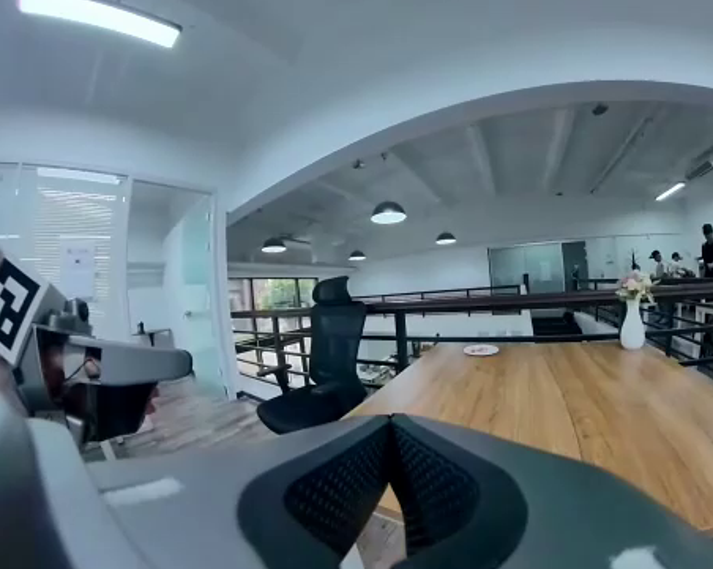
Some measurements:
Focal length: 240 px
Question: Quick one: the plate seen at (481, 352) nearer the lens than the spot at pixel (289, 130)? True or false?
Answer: true

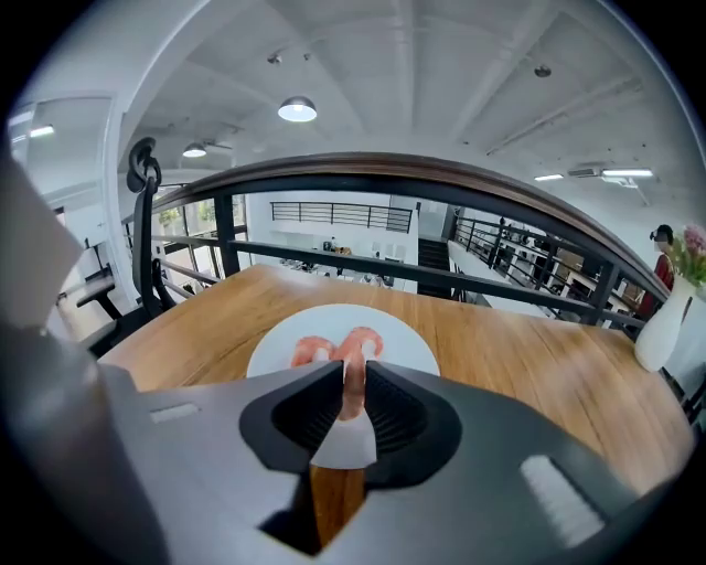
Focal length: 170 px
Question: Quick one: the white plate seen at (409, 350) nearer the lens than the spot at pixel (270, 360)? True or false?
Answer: false

